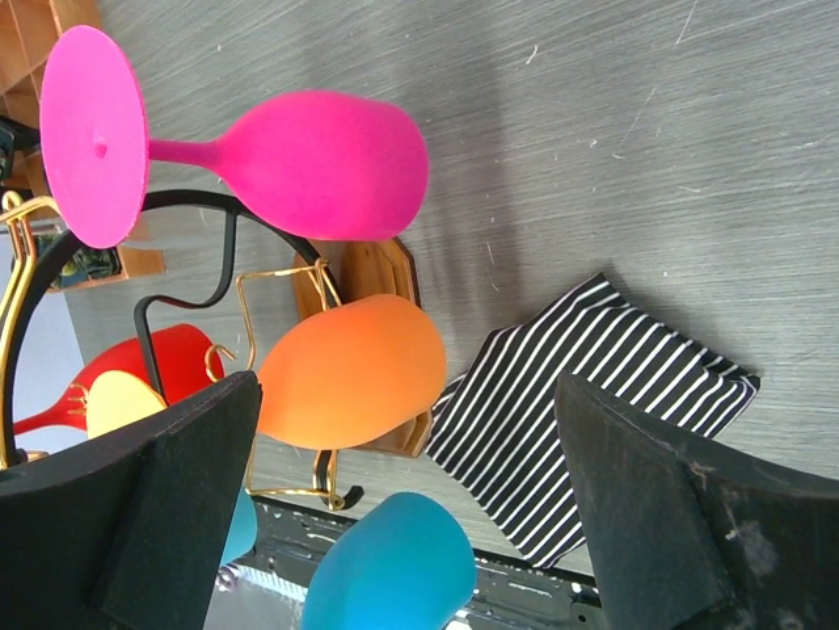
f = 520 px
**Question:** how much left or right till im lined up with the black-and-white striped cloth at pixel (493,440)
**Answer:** Looks like 6.5 cm right.

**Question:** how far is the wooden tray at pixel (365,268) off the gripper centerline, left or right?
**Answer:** Something like 3.9 cm left.

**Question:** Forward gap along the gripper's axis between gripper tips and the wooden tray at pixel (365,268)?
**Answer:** Roughly 23.9 cm.

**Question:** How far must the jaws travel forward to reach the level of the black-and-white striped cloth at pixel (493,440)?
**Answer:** About 10.3 cm.

